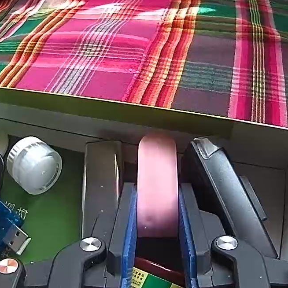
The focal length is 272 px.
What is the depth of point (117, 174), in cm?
13.5
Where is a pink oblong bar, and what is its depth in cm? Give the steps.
Location: (156, 172)
Edge pixels: (137, 185), (177, 185)
Size in pixels = 177 − 137 = 40 px
True size ≈ 1.8 cm
Depth = focal length × true size / size in pixels = 272 × 1.8 / 40 = 12.2 cm
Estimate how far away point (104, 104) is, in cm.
13.4
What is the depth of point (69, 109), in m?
0.144
